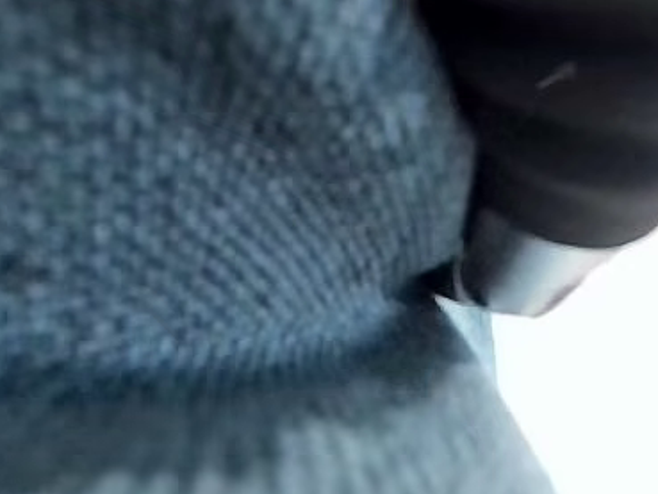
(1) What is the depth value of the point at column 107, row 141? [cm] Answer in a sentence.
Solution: The distance between the lens and the point at column 107, row 141 is 5.1cm.
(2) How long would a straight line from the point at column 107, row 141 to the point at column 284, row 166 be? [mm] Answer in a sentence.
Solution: A straight line from the point at column 107, row 141 to the point at column 284, row 166 would be 19mm long.
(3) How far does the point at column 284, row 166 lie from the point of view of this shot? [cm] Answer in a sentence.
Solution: The camera sees the point at column 284, row 166 at a depth of 6.1cm.
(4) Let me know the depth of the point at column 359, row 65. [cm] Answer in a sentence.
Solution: The depth of the point at column 359, row 65 is 5.7cm.
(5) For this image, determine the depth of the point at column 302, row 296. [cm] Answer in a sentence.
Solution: The range from the camera to the point at column 302, row 296 is 6.8cm.
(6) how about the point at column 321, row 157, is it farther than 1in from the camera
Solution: yes
